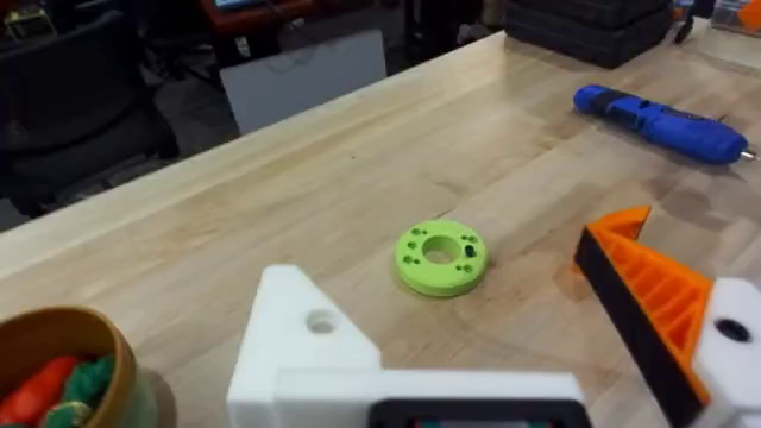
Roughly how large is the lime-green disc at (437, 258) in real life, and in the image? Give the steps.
Physical size ≈ 8.7 cm
Edges: (395, 258), (486, 258)
Apparent size = 486 - 395 = 91 px
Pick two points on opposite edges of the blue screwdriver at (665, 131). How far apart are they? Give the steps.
Physical size ≈ 4.8 cm
Edges: (661, 146), (674, 108)
Apparent size = sqrt((674 - 661)^2 + (146 - 108)^2) = 40 px
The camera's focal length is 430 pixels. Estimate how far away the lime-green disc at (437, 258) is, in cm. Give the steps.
Distance from the camera = focal length * physical size / apparent size = 430 * 8.7 / 91 = 41.1 cm
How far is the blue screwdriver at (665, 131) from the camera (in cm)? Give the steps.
Distance from the camera = focal length * physical size / apparent size = 430 * 4.8 / 40 = 51.6 cm
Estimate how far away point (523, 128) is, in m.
0.604
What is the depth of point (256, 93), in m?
1.539
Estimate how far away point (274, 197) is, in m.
0.534
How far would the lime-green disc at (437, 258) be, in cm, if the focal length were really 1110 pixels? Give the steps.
Distance from the camera = focal length * physical size / apparent size = 1110 * 8.7 / 91 = 106.1 cm
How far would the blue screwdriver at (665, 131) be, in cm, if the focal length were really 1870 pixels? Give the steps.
Distance from the camera = focal length * physical size / apparent size = 1870 * 4.8 / 40 = 224.4 cm
